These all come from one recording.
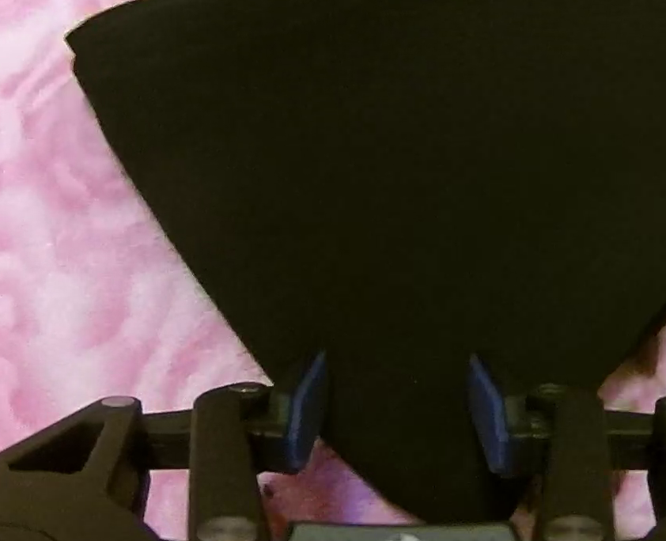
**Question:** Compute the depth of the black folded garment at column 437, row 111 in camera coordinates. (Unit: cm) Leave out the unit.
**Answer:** 19.8

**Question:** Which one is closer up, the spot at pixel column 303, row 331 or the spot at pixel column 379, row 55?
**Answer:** spot at pixel column 303, row 331

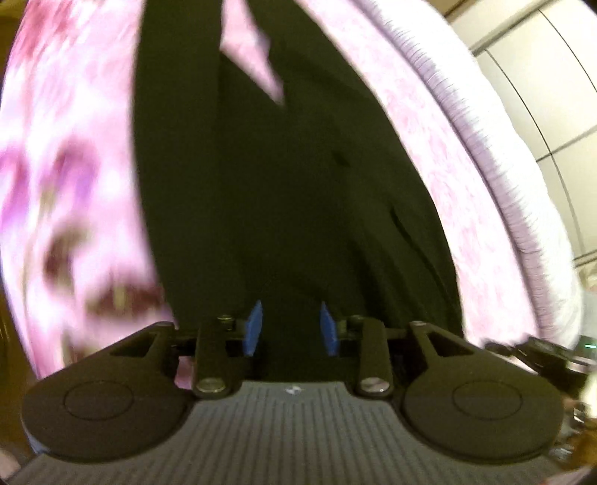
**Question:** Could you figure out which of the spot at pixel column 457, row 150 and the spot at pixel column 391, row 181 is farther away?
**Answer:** spot at pixel column 457, row 150

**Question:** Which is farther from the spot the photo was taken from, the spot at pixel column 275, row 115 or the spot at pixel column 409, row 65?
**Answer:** spot at pixel column 409, row 65

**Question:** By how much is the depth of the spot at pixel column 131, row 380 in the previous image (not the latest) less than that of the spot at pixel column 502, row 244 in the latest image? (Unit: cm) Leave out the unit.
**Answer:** 43.0

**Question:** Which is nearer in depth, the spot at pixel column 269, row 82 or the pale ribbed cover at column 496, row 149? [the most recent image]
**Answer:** spot at pixel column 269, row 82

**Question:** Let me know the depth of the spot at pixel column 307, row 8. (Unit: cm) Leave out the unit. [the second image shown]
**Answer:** 52.8

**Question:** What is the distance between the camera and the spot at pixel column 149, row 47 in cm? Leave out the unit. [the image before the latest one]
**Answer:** 20.2

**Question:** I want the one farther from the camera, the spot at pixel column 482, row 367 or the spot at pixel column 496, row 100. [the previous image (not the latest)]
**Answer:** spot at pixel column 496, row 100

